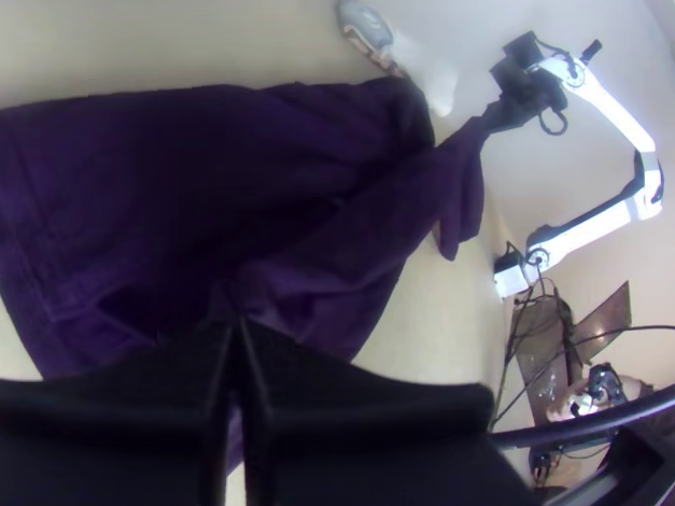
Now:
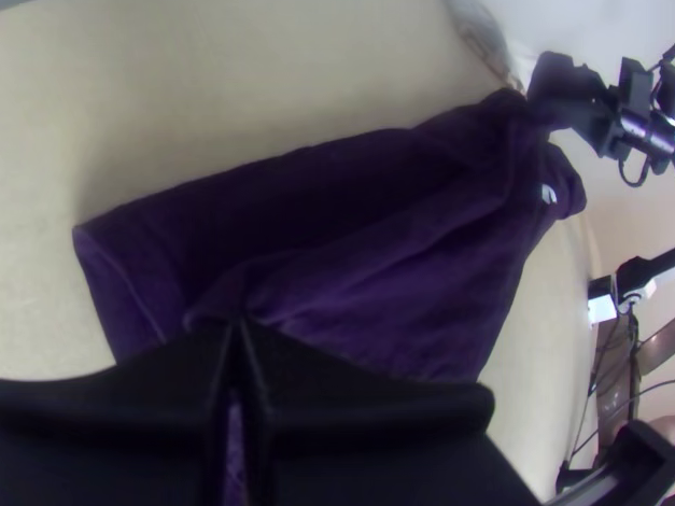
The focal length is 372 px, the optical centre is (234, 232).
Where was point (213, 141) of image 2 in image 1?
[67, 94]
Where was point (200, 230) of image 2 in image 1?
[36, 133]
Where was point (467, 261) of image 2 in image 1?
[282, 182]
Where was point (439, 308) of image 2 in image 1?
[247, 214]
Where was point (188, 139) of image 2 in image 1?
[49, 92]
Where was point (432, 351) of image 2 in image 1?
[238, 247]
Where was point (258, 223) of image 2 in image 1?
[79, 133]
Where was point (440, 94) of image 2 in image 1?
[297, 75]
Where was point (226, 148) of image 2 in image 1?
[75, 98]
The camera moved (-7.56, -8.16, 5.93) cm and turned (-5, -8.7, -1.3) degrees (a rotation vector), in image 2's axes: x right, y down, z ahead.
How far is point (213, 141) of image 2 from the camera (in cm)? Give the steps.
Same point in image 1: (67, 94)
Lens distortion: too large to triangulate
Depth ≈ 19.8 cm
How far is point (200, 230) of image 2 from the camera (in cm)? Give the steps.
Same point in image 1: (36, 133)
Lens distortion: too large to triangulate
Depth ≈ 15.3 cm
